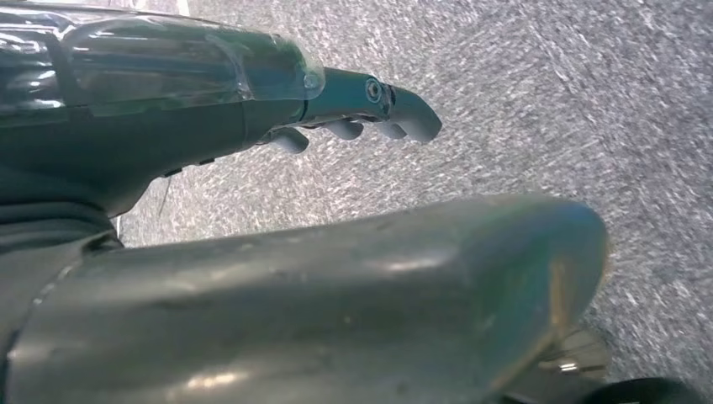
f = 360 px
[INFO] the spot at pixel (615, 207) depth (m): 0.20
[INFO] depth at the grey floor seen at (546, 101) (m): 0.22
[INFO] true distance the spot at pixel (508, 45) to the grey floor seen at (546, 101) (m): 0.05
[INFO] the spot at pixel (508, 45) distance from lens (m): 0.24
